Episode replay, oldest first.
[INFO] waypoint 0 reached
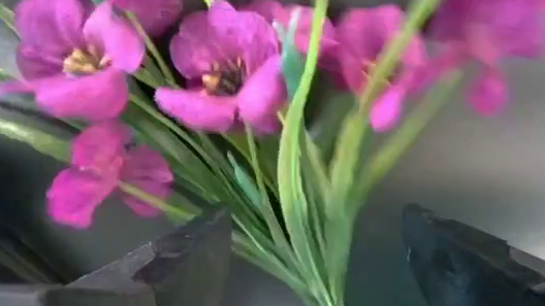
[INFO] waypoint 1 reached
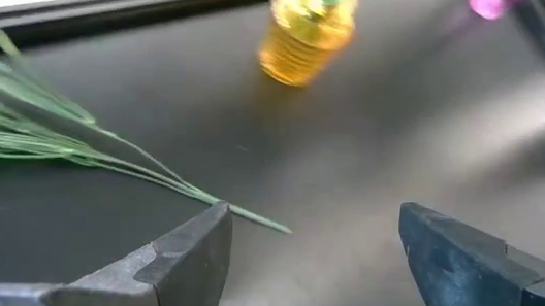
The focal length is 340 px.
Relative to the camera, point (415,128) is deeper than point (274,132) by 5.6 centimeters.
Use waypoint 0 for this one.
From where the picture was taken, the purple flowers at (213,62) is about 9.8 centimeters away.
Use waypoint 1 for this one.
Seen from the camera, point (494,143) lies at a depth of 41.7 centimeters.
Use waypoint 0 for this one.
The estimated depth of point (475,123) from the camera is 12.3 centimeters.
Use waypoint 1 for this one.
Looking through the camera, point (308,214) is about 31.1 centimeters away.
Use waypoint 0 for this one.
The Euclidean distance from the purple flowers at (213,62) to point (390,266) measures 13.2 centimeters.
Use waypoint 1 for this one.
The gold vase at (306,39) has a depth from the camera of 28.9 centimeters.
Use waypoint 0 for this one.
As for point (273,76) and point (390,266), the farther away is point (390,266).
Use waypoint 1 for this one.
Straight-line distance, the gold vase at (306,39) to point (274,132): 9.2 centimeters.
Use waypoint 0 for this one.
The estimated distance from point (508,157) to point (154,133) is 14.1 centimeters.
